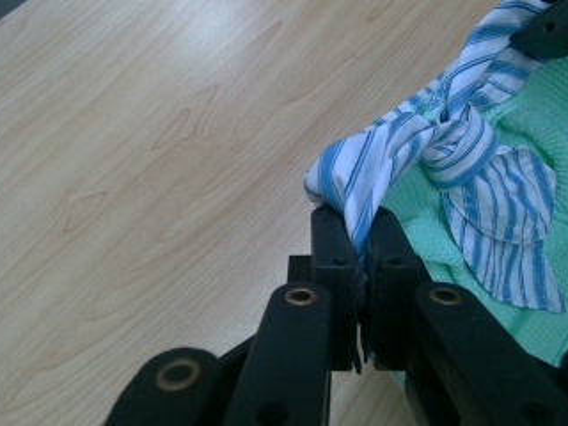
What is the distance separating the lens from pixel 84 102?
269mm

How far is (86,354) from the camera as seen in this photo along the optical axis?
0.200 meters

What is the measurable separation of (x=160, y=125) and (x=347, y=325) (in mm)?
214

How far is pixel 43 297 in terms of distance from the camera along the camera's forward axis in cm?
21.5

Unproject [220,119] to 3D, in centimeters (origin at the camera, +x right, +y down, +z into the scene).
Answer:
(-4.0, -6.0, 25.0)

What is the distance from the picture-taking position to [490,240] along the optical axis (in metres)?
0.134

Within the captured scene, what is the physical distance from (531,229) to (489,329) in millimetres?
85

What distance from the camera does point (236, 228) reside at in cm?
21.8

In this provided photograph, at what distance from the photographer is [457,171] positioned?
0.101 m

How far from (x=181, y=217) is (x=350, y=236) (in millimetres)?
153

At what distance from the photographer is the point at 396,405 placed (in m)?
0.172

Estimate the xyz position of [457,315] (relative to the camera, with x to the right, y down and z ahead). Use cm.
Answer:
(2.9, 1.7, 6.3)

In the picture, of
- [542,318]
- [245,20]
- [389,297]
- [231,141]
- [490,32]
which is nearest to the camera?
[389,297]

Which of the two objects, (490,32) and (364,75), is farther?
(364,75)

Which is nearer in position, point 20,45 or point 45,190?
point 45,190

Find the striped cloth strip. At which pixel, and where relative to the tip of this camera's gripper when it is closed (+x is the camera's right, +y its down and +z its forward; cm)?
(474, 167), offset (3.4, -2.0, -1.2)

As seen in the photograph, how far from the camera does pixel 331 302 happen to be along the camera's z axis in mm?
70

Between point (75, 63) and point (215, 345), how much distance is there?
8.95 inches
